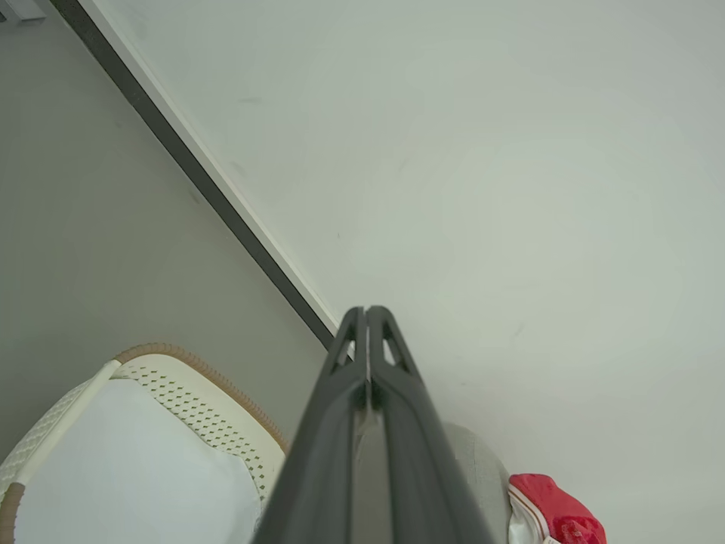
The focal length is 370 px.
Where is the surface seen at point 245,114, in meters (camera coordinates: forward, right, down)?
(0.631, -0.196, -0.266)

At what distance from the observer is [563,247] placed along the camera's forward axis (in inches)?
26.46

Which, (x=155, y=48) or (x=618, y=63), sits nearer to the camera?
(x=618, y=63)

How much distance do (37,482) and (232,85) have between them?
0.585 metres

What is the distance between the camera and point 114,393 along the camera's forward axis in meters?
0.405

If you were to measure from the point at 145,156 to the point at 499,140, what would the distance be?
0.592 metres

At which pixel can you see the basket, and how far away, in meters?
[199, 375], 0.426 meters

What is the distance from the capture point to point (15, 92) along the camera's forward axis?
482mm

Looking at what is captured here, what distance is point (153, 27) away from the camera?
0.578 metres

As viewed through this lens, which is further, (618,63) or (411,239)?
(411,239)

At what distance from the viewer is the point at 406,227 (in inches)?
27.61

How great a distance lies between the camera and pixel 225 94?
61.9 cm

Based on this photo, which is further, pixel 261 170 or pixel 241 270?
pixel 241 270

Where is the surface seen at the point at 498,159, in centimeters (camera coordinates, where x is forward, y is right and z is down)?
(60.8, 22.0, -18.2)

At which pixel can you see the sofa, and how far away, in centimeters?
(479, 460), 61.6 centimeters

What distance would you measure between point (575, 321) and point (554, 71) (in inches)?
18.80

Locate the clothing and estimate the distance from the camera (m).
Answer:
(554, 514), 0.557 m

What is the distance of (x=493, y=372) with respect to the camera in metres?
0.872

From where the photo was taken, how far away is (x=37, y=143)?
48.8 centimetres

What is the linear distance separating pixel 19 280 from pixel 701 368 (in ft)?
3.929
